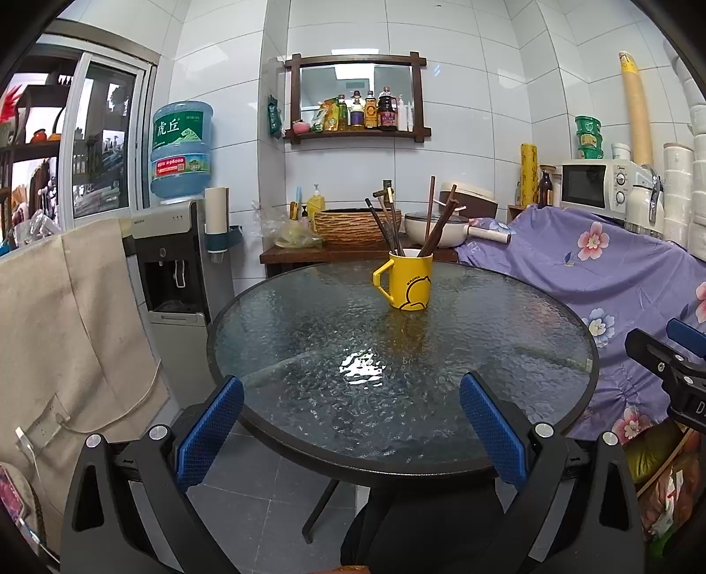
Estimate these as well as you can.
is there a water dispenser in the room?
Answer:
yes, there is
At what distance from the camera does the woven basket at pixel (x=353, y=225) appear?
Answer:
approximately 102.9 cm
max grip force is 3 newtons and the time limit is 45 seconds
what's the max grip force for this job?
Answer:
3 newtons
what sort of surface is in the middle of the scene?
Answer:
it's a round textured glass tabletop with a dark rim.
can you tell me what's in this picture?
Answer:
a small tiled room with a round table holding a mug of sticks, a water dispenser, a mirror shelf of bottles, a microwave and a flowered cloth, with black and blue gripper jaws in the foreground.
